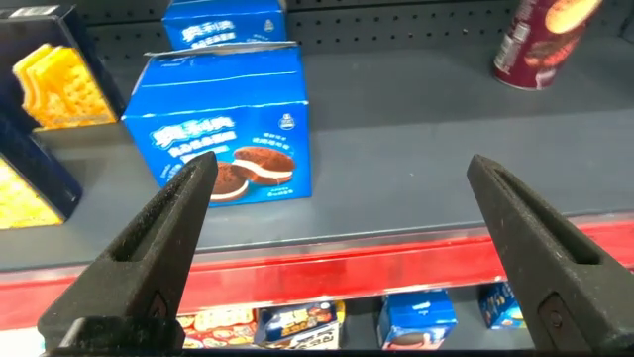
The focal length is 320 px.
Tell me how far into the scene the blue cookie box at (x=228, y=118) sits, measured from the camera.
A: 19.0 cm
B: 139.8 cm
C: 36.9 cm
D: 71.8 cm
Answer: A
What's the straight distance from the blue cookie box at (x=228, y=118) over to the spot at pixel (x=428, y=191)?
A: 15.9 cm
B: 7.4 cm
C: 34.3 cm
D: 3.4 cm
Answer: A
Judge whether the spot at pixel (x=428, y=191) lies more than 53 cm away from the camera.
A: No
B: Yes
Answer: A
